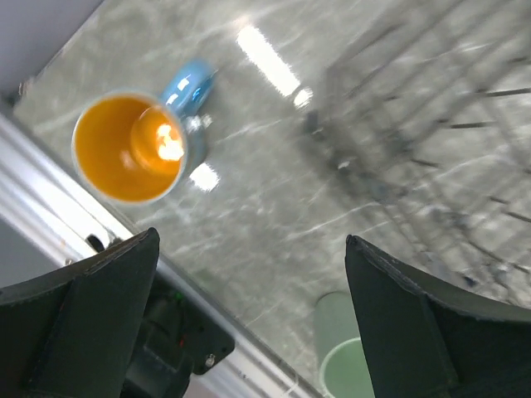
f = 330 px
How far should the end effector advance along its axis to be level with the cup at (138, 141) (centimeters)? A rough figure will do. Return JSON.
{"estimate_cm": 18}
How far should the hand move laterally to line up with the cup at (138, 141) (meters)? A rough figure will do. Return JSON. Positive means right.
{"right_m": -0.13}
